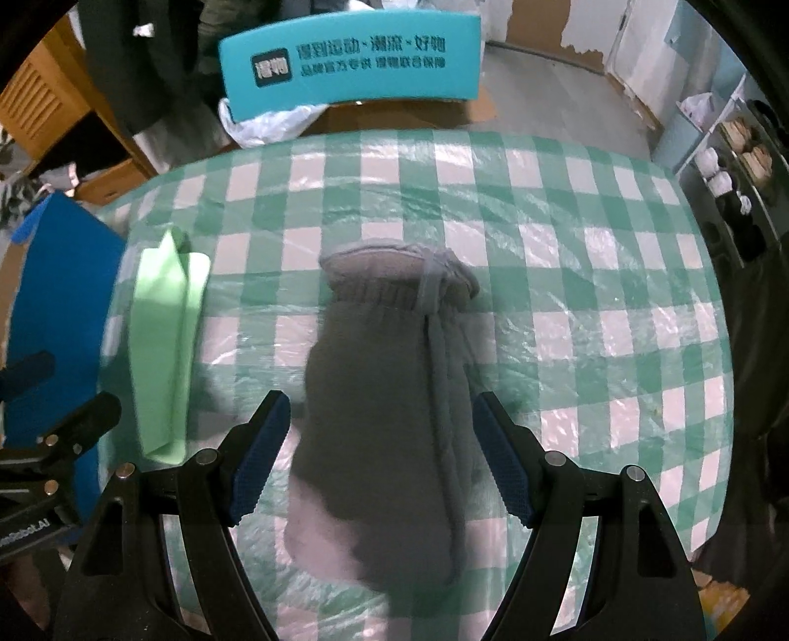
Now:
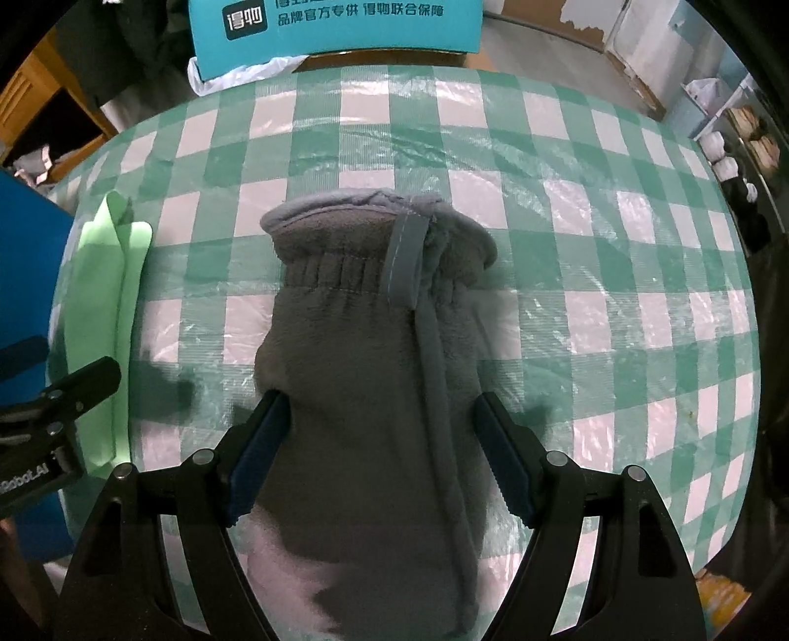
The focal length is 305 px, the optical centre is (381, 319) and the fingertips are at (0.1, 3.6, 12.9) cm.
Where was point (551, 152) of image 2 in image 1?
[526, 200]
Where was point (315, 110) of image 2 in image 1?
[341, 170]
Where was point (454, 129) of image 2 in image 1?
[449, 187]
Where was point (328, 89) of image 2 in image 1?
[351, 151]
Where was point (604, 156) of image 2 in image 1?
[574, 198]
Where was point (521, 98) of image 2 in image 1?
[504, 155]
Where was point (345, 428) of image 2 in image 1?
[375, 415]
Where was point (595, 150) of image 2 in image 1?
[567, 194]
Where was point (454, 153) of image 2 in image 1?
[448, 207]
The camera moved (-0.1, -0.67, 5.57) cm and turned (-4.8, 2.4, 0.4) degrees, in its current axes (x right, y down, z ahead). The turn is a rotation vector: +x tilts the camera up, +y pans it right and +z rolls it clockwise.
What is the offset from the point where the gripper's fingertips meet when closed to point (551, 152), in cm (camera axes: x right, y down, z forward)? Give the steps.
Same point in image 1: (526, 200)
Lens distortion: too large to triangulate
Estimated depth ≈ 14.8 cm
Right of the camera ≈ 10.6 cm
Down from the camera ≈ -10.4 cm
Offset = (right, down, depth) - fingertips = (10.6, -10.4, 14.8) - (0.1, 3.6, 12.9) = (10.5, -14.0, 1.9) cm
Between the fingers? no
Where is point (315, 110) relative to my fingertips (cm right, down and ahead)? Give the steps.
Same point in image 1: (341, 170)
Lens distortion: too large to triangulate
Estimated depth ≈ 15.4 cm
Right of the camera ≈ -4.1 cm
Down from the camera ≈ -13.0 cm
Offset = (right, down, depth) - fingertips = (-4.1, -13.0, 15.4) - (0.1, 3.6, 12.9) = (-4.2, -16.6, 2.5) cm
Between the fingers? no
